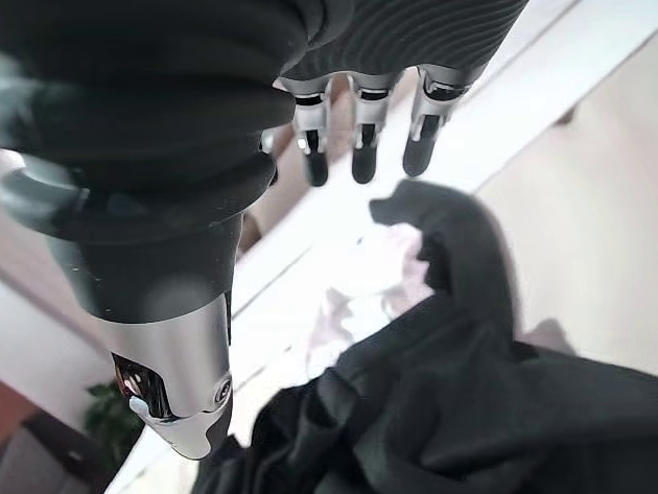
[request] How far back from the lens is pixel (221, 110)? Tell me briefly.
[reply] Pixel (221, 110) has a depth from the camera of 0.051 meters.
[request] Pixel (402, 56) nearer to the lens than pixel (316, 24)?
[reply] No.
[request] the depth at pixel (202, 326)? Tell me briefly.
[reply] The picture puts pixel (202, 326) at a depth of 0.072 meters.
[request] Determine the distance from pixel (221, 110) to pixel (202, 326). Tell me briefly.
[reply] Pixel (221, 110) and pixel (202, 326) sit about 0.046 meters from each other.
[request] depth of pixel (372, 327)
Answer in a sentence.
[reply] Relative to the camera, pixel (372, 327) sits at a depth of 0.291 meters.
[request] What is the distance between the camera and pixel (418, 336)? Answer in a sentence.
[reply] From where the picture was taken, pixel (418, 336) is about 0.204 meters away.
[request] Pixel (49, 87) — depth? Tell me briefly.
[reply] Pixel (49, 87) has a depth from the camera of 0.041 meters.
